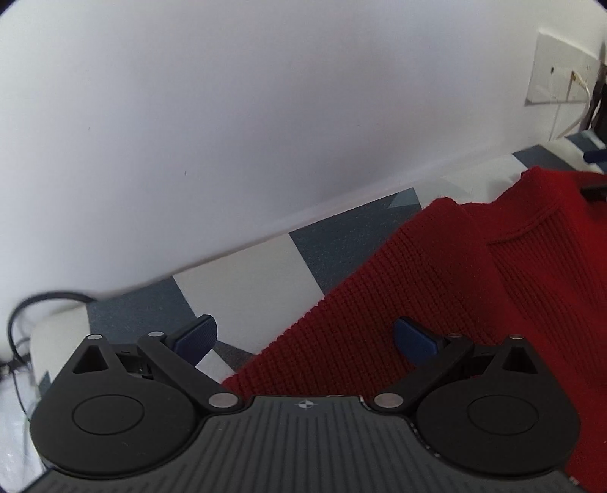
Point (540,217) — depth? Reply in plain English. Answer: The depth of point (540,217) is 0.17 m.
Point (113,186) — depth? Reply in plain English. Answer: The depth of point (113,186) is 0.15 m.
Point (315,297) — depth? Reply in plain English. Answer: The depth of point (315,297) is 0.17 m.
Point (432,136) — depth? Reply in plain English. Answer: The depth of point (432,136) is 0.21 m.
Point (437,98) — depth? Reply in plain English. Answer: The depth of point (437,98) is 0.19 m.
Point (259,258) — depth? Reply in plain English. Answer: The depth of point (259,258) is 0.20 m.
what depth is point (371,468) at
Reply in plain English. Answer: Seen from the camera, point (371,468) lies at a depth of 0.04 m.
